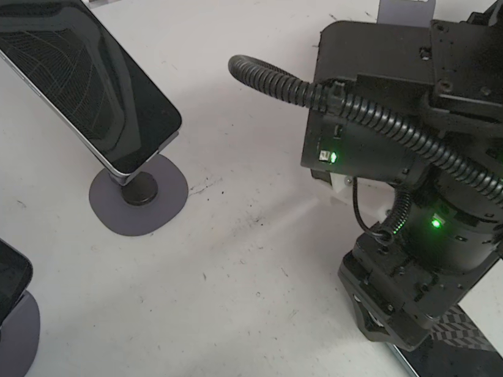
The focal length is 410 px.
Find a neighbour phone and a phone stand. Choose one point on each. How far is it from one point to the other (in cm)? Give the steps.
Neighbour phone: at (456, 365), depth ≈ 32.1 cm
Phone stand: at (138, 207), depth ≈ 37.0 cm
Gap in the image plane ≈ 28.3 cm
Depth gap = 37.0 − 32.1 = 4.9 cm
Straight-line distance = √(gap in the image plane² + depth gap²) = √(28.3² + 4.9²) = 28.7 cm
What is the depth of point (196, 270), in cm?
34.6
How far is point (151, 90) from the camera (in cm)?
32.8
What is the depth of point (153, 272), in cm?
34.1
